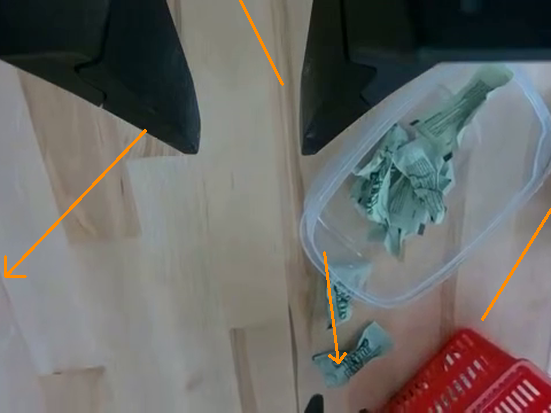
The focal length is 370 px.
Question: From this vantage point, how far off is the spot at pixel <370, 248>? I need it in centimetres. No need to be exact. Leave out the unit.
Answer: 26

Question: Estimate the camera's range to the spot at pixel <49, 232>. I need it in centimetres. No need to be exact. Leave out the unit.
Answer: 22

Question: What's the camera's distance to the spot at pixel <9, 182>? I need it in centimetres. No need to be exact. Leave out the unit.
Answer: 21

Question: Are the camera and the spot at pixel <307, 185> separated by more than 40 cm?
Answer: no

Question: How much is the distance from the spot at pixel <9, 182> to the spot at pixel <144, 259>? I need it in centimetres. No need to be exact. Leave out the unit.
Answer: 9

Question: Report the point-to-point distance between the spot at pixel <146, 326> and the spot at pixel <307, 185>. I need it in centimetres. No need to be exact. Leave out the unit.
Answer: 14

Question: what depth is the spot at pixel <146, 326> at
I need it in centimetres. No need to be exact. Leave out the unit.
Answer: 25

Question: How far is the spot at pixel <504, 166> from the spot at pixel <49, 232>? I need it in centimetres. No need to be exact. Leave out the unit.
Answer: 30

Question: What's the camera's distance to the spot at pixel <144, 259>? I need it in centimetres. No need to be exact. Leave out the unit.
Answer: 24

